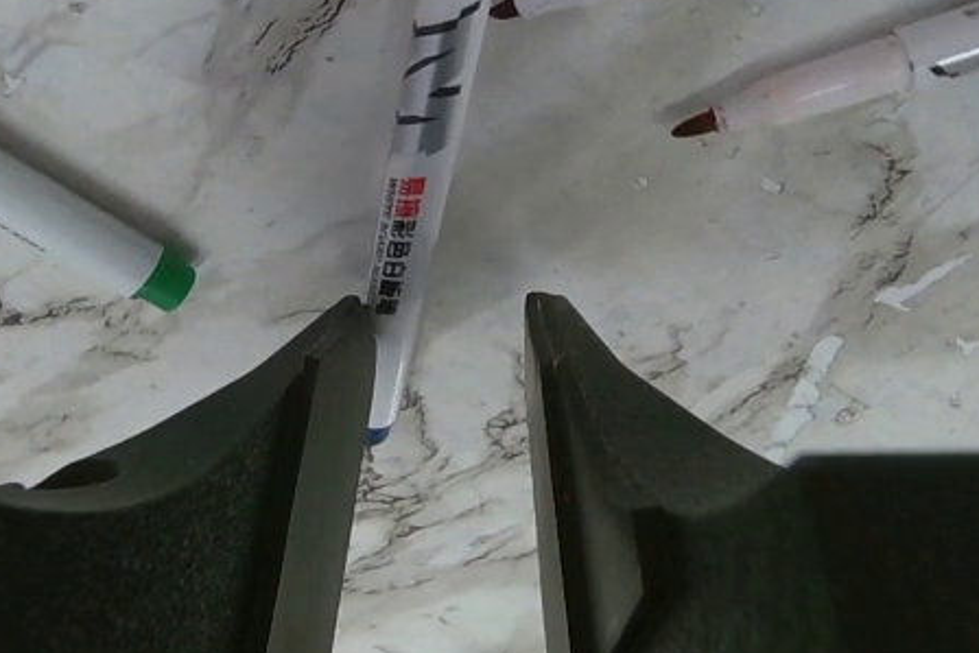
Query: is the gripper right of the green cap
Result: Yes
